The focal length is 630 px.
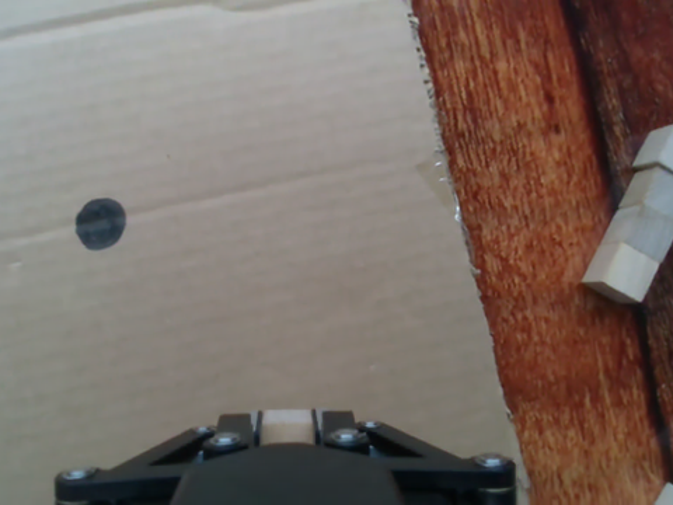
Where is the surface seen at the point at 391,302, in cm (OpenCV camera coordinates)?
(2.5, 2.2, 28.3)

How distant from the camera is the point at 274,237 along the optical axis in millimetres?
277

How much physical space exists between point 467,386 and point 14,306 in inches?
7.87

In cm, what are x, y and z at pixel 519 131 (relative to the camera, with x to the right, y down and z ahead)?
(8.5, -5.6, 30.1)

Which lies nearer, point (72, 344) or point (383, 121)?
point (72, 344)

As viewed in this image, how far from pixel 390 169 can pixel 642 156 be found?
0.12m

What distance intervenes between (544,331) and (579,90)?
4.48 inches

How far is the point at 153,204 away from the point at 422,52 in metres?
0.14

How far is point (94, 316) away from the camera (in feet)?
0.88

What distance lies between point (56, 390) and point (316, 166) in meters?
0.15

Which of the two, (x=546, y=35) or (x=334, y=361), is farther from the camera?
(x=546, y=35)

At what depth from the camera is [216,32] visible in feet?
0.92

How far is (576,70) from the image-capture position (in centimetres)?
30.5

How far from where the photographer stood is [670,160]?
287 mm

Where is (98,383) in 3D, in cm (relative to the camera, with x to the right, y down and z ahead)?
(-10.1, 5.6, 26.6)

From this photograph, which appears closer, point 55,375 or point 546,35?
point 55,375

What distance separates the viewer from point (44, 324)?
26.4 centimetres

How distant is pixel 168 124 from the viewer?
0.900ft

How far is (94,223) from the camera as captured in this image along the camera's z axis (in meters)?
0.27

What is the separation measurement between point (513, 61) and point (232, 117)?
0.13 m

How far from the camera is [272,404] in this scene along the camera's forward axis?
0.900ft
